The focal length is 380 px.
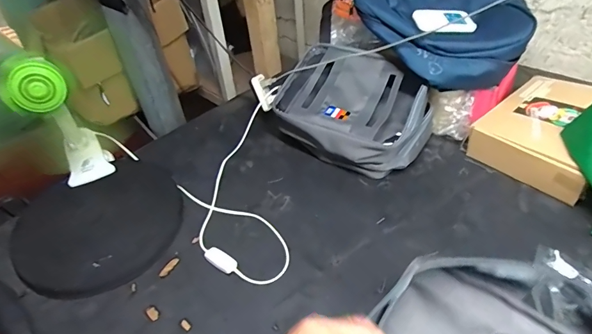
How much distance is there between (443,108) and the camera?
0.804 meters

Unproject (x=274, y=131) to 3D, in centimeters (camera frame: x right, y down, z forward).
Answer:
(-5.0, -8.3, 88.2)

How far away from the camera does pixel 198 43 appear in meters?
1.663

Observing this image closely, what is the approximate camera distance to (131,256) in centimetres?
63.3

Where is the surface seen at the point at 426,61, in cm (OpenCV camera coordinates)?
(24.5, -19.8, 71.4)

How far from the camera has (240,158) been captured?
2.780 ft

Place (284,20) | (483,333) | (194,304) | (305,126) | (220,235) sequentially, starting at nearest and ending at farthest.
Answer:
1. (483,333)
2. (194,304)
3. (220,235)
4. (305,126)
5. (284,20)

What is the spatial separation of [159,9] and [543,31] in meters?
1.096

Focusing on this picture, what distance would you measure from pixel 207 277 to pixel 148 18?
78.1 centimetres

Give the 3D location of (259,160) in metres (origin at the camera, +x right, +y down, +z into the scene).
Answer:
(-0.079, -0.014, 0.834)

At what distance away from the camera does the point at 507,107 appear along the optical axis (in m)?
0.770

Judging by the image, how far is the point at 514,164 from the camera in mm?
705

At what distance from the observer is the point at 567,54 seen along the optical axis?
990 millimetres

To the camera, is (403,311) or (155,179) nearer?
(403,311)

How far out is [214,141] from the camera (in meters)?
0.854

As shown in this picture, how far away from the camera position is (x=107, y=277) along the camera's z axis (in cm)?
60.6

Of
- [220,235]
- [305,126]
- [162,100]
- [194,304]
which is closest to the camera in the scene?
[194,304]

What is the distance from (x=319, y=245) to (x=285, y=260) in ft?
0.210

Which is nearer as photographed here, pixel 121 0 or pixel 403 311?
pixel 403 311

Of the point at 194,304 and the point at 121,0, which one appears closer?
the point at 194,304

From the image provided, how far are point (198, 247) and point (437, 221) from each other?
0.413 metres

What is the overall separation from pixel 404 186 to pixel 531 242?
22.4 centimetres

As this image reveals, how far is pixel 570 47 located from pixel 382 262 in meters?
0.819
